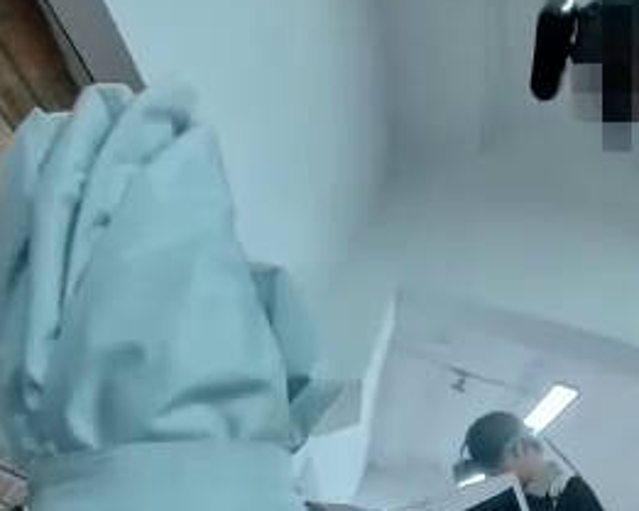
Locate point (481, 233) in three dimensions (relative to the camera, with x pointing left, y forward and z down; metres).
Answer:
(-0.750, 1.818, -0.113)

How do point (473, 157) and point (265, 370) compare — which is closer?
point (265, 370)

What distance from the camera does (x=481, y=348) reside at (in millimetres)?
3157

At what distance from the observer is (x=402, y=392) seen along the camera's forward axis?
3961 mm

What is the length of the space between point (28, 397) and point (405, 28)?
7.353 feet

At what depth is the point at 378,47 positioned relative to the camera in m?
1.75

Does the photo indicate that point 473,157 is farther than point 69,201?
Yes

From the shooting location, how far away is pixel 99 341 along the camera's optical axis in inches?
3.19

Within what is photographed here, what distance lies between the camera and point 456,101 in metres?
2.10

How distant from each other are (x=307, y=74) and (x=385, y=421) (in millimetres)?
4384

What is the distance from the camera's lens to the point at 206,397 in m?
0.09

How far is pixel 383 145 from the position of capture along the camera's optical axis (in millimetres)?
2025

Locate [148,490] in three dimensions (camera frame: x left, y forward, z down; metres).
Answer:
(0.039, 0.072, 0.059)

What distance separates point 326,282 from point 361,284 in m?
0.20

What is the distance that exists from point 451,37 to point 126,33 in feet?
6.15

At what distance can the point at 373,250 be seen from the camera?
1.81 m
